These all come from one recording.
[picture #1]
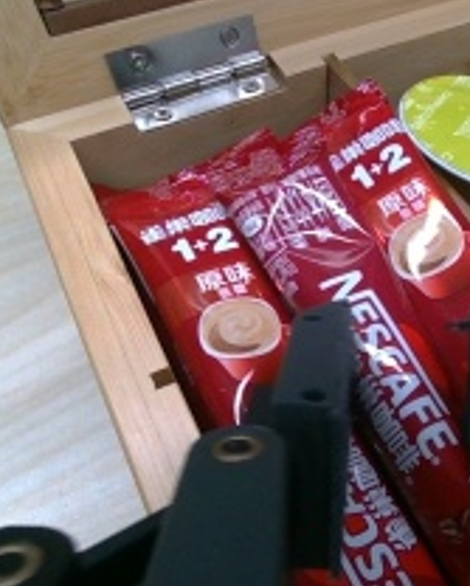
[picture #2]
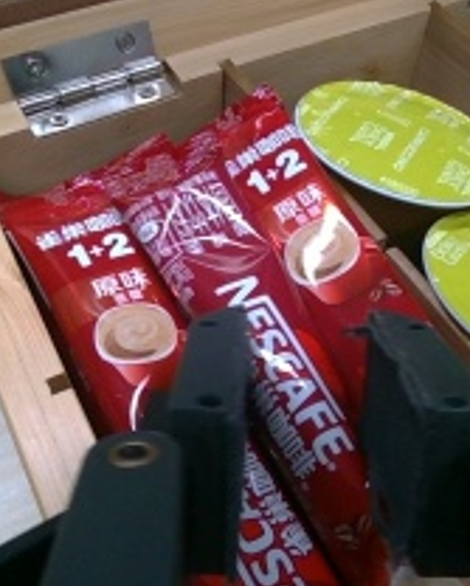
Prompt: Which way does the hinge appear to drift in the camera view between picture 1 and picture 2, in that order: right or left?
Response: left

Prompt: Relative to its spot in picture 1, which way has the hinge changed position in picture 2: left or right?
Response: left

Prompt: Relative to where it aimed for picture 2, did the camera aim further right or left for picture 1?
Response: left

